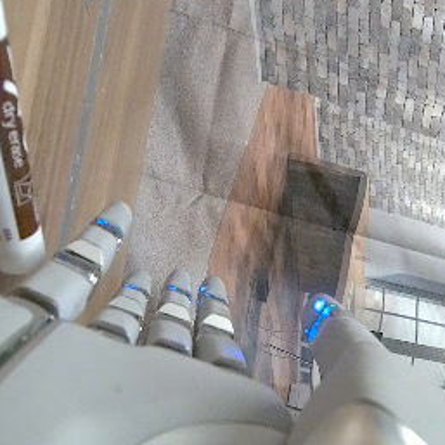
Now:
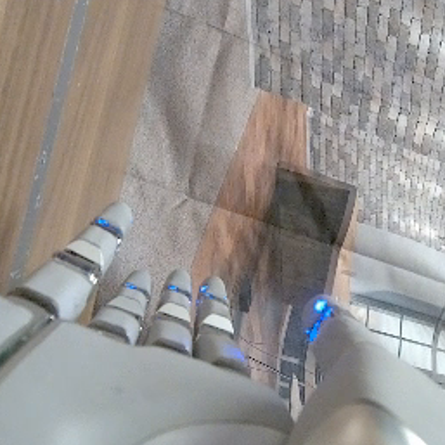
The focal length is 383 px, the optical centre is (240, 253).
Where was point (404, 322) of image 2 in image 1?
[420, 304]
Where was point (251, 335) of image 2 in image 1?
[271, 323]
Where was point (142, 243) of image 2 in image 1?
[161, 240]
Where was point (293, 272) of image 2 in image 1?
[308, 261]
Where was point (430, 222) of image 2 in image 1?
[441, 203]
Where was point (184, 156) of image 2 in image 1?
[196, 154]
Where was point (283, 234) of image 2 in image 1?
[296, 224]
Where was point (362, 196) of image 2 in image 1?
[373, 182]
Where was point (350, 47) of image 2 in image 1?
[354, 36]
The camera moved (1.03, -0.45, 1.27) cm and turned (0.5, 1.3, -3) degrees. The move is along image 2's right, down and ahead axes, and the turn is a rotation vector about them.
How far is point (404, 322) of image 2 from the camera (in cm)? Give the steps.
Match in image 1: (420, 304)
Lens distortion: small, but non-square pixels can throw off triangulation
Depth by eye ≈ 57.3 cm
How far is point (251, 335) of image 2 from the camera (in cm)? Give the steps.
Match in image 1: (271, 323)
Lens distortion: small, but non-square pixels can throw off triangulation
Depth by eye ≈ 52.3 cm
